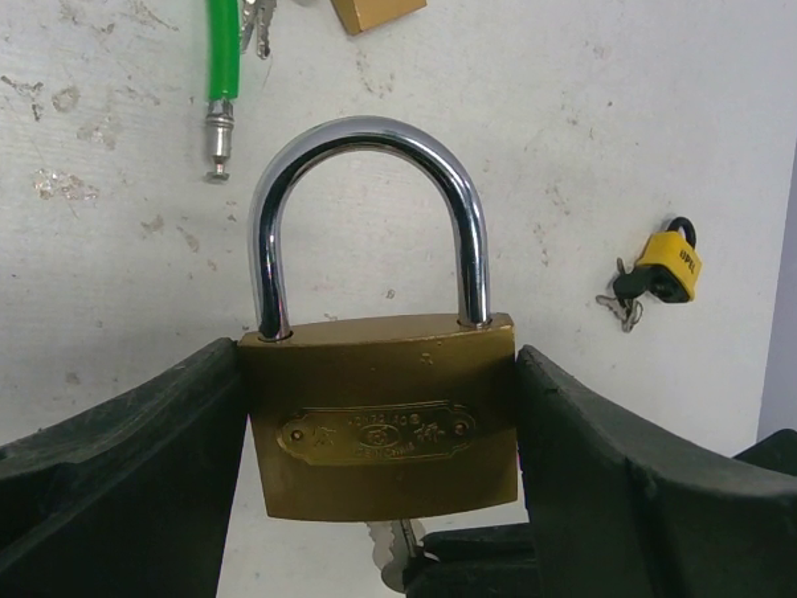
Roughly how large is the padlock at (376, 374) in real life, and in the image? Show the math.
Real span ≈ 9.6 cm
Edge pixels: (371, 118), (380, 520)
Apparent span = sqrt((380 - 371)^2 + (520 - 118)^2) = 402 px
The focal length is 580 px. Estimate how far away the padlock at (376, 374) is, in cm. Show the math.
Distance from the camera = focal length * real span / apparent span = 580 * 9.6 / 402 = 13.9 cm
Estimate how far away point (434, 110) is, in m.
0.312
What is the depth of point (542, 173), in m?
0.365
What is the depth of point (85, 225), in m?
0.221
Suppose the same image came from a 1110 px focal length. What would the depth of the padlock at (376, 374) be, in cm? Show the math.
Distance from the camera = focal length * real span / apparent span = 1110 * 9.6 / 402 = 26.5 cm
